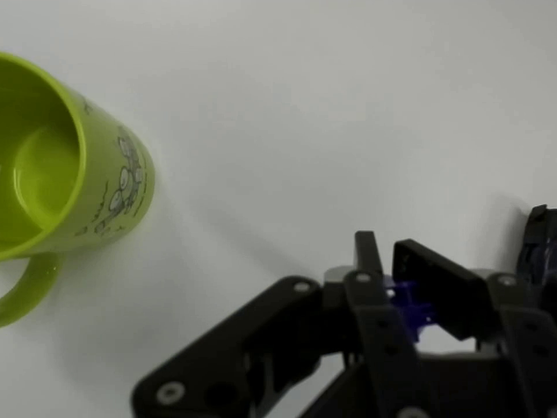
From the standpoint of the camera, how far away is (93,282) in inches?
10.64

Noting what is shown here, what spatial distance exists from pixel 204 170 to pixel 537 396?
227 mm

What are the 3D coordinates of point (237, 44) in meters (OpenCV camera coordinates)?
(-0.025, -0.104, 0.272)

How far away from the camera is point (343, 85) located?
27.1 cm

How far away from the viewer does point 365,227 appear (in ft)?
0.880

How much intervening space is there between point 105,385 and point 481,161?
0.901 feet

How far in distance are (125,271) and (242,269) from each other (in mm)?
71

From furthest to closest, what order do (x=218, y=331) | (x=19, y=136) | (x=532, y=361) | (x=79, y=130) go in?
(x=19, y=136), (x=79, y=130), (x=218, y=331), (x=532, y=361)

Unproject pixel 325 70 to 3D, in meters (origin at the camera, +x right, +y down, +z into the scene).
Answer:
(0.030, -0.089, 0.271)

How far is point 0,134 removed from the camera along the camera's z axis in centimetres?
24.2

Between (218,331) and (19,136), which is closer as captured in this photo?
(218,331)

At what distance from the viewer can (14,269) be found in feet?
0.889

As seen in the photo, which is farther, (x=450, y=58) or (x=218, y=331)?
(x=450, y=58)

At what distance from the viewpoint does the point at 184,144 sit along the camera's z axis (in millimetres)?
272

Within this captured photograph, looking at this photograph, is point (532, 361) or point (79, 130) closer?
point (532, 361)

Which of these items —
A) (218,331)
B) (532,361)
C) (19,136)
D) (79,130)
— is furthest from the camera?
(19,136)

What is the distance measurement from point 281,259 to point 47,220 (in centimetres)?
14.2

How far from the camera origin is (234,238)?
270 mm

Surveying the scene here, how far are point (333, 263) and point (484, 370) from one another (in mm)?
181

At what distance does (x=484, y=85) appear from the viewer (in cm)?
27.0

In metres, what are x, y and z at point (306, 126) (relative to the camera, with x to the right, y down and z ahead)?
(0.018, -0.052, 0.271)

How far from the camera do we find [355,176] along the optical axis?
10.61 inches
